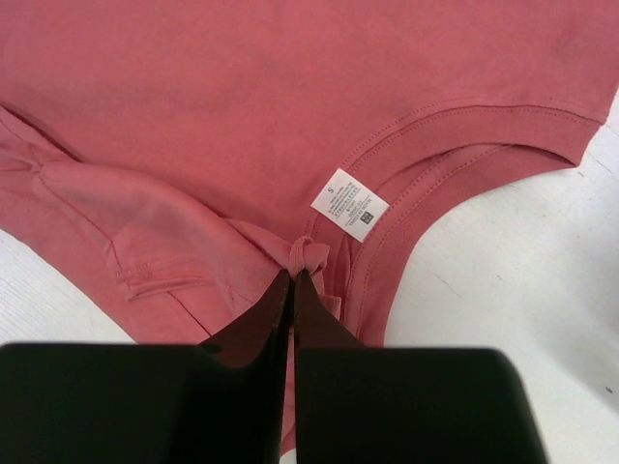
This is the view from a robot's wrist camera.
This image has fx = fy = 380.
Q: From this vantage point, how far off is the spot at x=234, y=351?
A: About 0.075 m
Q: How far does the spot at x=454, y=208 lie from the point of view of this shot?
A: About 0.199 m
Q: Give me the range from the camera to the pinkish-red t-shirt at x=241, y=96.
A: About 0.208 m
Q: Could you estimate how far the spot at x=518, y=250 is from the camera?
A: About 0.197 m
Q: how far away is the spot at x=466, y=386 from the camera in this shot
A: About 0.031 m
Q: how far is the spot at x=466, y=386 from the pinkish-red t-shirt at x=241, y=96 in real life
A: About 0.205 m
